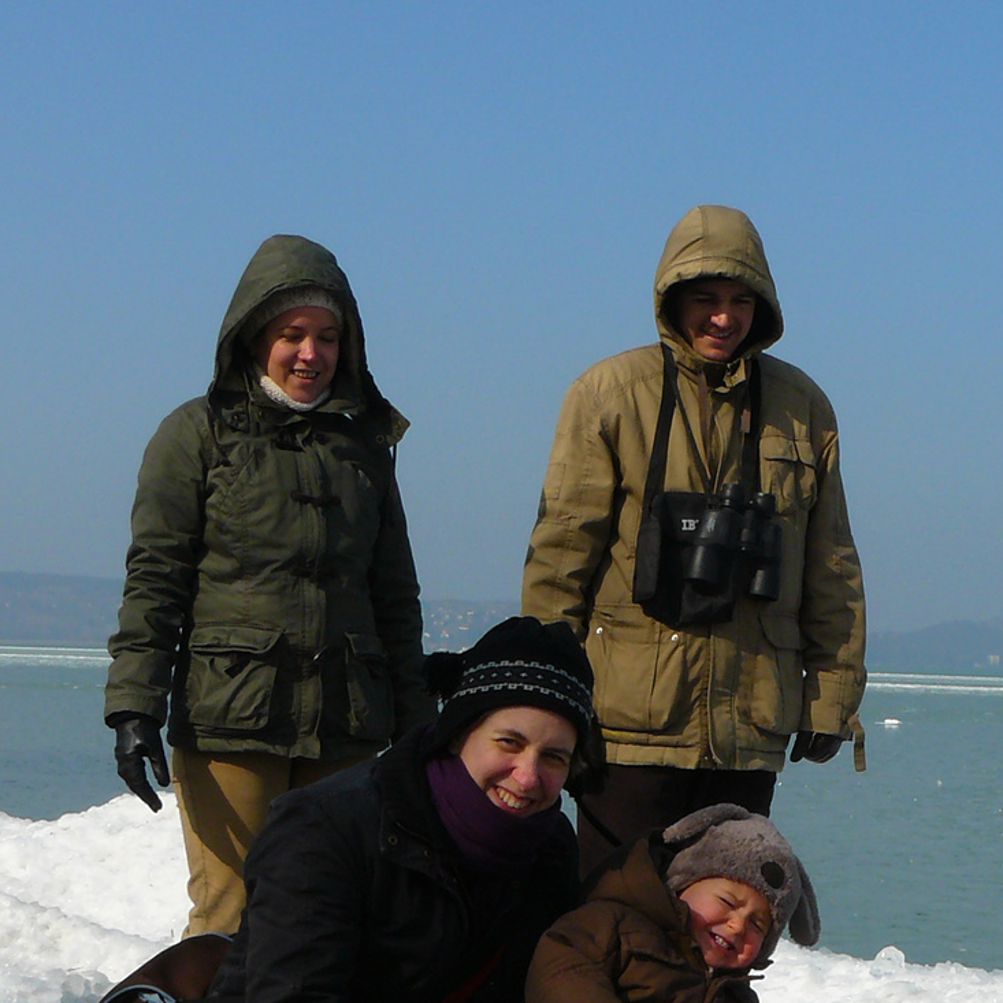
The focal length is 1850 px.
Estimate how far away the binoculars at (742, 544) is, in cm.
435.9
